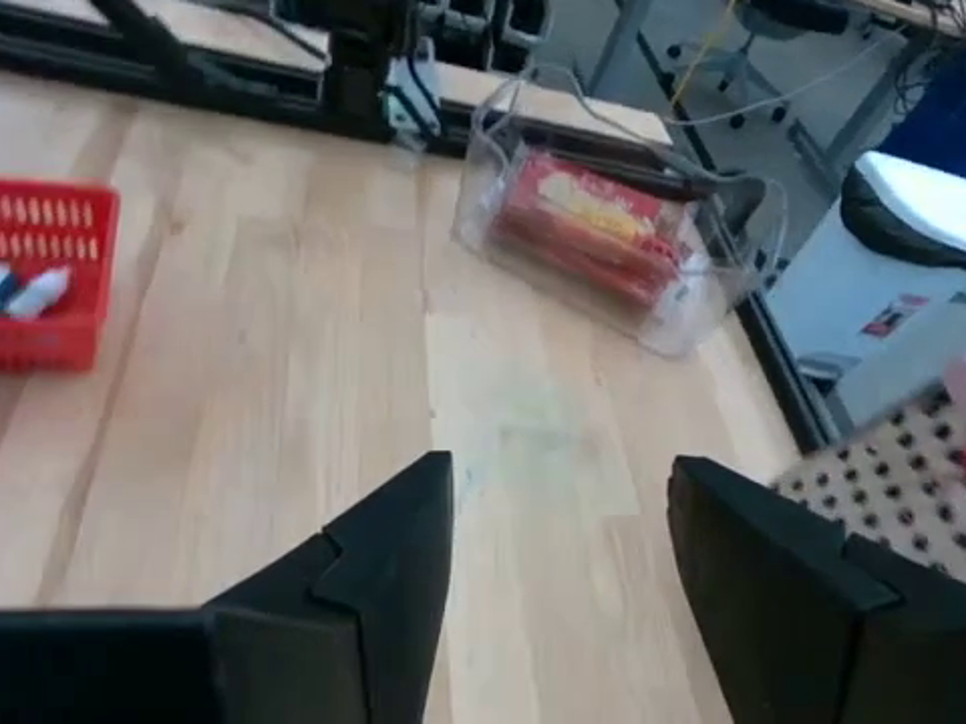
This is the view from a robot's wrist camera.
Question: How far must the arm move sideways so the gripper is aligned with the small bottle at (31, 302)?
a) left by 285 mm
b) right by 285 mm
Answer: a)

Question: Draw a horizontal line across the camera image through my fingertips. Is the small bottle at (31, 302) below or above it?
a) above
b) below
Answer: a)

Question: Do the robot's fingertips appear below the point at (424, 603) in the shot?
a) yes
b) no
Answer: b)

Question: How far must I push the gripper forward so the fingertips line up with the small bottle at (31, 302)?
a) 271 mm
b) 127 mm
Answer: a)

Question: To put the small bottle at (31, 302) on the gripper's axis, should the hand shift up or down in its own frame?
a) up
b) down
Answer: b)

